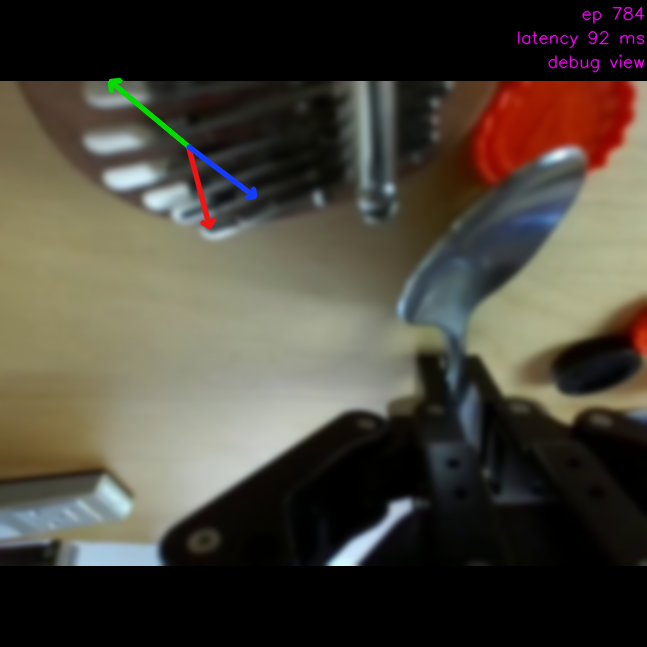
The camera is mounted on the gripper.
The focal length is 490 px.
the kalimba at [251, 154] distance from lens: 8.5 centimeters
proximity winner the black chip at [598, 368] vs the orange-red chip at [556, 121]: the orange-red chip
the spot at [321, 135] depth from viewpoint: 8.3 centimeters
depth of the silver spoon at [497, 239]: 11.3 centimeters
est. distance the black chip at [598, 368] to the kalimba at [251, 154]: 14.6 centimeters
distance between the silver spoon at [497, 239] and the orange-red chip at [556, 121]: 2.7 centimeters
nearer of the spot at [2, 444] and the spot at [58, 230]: the spot at [58, 230]
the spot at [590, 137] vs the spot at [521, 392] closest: the spot at [590, 137]
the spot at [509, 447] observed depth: 11.4 centimeters
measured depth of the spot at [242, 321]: 14.7 centimeters
